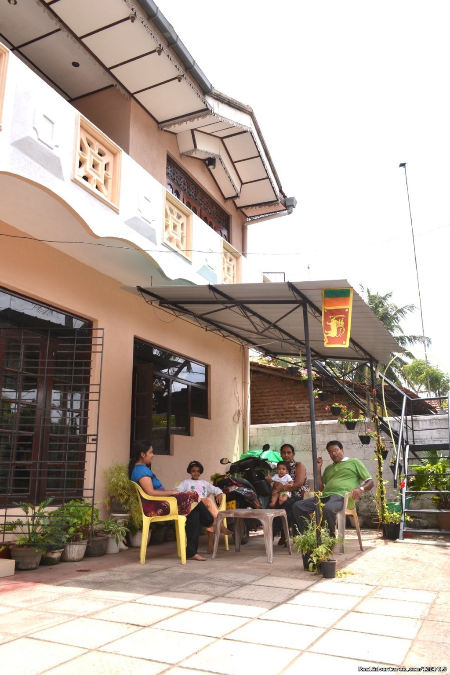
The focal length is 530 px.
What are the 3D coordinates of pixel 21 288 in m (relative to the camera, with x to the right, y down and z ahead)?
(-2.26, -0.55, 5.88)

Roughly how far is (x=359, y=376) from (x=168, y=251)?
12969 mm

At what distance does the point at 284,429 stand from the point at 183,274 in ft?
15.0

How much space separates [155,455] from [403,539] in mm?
3710

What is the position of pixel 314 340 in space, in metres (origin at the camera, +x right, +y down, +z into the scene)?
(1.50, 0.05, 8.80)

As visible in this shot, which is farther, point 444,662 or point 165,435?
point 165,435

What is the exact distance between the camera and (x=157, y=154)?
8188 mm

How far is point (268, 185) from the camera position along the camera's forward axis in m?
10.8

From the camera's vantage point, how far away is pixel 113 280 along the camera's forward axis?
7441 mm

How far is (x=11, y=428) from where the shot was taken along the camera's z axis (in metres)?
5.85

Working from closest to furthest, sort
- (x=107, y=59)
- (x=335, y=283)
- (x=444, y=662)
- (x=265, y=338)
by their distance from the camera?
(x=444, y=662) < (x=335, y=283) < (x=107, y=59) < (x=265, y=338)

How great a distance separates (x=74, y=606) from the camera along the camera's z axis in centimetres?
368

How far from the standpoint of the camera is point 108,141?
610cm

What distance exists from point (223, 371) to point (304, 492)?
3.63m

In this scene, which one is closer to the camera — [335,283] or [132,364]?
[335,283]

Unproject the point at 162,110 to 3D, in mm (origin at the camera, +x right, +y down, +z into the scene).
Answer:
(-937, -3428, 7973)

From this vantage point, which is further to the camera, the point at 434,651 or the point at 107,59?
the point at 107,59

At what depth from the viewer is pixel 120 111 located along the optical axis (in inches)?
299

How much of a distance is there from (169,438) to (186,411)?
802 millimetres

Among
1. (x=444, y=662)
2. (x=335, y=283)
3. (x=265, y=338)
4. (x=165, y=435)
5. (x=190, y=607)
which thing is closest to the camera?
(x=444, y=662)

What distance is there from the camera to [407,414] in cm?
956

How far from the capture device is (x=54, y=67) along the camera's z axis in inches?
285

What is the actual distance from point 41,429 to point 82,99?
194 inches
